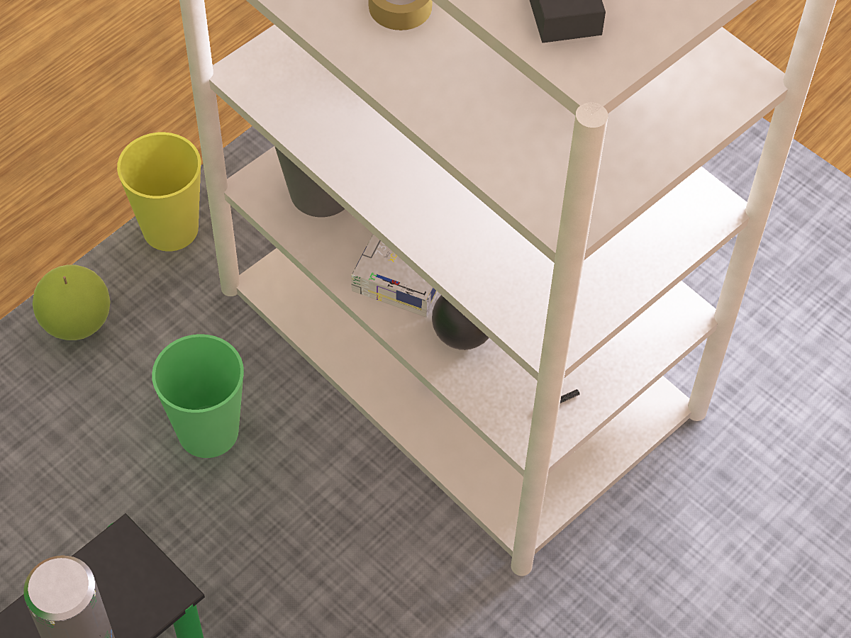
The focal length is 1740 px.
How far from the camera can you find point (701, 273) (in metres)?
1.81

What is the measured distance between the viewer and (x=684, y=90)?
129.0 cm

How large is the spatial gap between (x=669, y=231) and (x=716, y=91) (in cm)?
16.3

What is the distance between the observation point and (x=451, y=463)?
166.7cm

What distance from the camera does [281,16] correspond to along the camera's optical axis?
1.32 m

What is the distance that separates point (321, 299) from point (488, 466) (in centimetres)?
25.1

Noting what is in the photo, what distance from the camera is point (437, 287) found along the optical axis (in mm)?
1393

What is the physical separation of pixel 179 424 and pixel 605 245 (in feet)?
1.50

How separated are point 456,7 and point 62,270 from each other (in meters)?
0.72

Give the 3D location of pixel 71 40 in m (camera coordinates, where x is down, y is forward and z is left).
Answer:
(-0.441, 2.755, 0.562)

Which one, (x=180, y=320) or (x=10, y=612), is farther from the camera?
(x=180, y=320)

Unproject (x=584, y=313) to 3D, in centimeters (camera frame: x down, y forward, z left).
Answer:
(-0.4, 137.6, -12.6)

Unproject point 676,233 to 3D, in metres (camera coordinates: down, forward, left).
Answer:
(-0.070, 1.419, -0.205)

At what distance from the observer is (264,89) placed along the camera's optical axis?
4.899 feet

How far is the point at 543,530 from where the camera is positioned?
1.63m

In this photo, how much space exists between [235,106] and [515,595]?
0.52 m

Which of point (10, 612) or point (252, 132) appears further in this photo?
point (252, 132)

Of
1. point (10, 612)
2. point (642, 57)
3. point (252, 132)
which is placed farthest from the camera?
point (252, 132)

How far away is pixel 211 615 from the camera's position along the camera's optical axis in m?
1.59

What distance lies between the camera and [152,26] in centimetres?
277.4

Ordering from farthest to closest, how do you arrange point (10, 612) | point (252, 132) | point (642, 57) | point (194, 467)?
point (252, 132)
point (194, 467)
point (10, 612)
point (642, 57)

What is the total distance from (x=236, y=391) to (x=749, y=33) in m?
1.48
